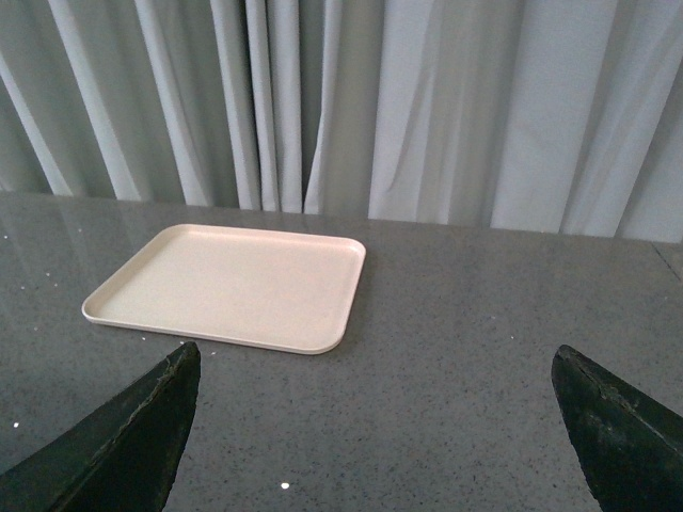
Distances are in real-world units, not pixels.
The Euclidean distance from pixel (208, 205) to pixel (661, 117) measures 68.2 cm.
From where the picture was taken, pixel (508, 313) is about 49.4 cm away.
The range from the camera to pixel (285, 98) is 59.4 cm.
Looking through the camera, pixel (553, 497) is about 31.0 cm away.
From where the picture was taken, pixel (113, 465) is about 6.7 cm away.
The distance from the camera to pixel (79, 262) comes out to 59.2 cm.
